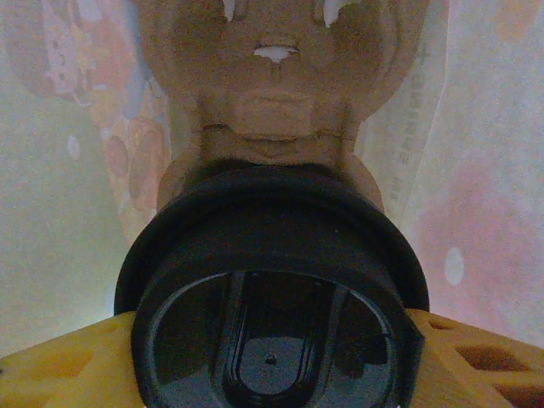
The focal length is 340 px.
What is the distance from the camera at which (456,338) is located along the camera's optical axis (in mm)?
72

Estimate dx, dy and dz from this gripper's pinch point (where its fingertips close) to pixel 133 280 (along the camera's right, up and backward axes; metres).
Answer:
(-0.039, 0.014, -0.001)

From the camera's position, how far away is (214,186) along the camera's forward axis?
3.39 inches

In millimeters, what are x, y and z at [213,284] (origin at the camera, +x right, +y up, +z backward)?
(-13, -18, -77)

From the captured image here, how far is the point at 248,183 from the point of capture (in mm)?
85

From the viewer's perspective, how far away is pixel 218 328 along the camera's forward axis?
0.081 metres

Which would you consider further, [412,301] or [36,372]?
[412,301]

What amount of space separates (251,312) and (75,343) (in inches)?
1.55

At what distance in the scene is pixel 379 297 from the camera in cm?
7.3

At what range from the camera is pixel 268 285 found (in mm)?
78

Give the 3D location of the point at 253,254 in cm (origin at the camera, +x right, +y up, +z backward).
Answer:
(-0.3, -1.0, -6.9)

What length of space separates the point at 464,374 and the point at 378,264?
2.9cm

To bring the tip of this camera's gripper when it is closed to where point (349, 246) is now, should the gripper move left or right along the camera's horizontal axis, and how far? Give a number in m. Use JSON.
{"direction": "right", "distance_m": 0.018}

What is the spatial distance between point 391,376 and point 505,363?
0.024 m

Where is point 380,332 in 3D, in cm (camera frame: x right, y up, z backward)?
(2.6, -3.0, -7.8)

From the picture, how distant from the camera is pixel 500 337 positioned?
73mm

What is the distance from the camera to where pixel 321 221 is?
0.084 metres

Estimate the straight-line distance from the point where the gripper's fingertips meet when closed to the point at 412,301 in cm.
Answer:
4.1

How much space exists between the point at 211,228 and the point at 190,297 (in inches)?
0.66

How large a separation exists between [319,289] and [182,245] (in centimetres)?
3.5

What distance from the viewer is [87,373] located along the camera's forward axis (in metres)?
0.062
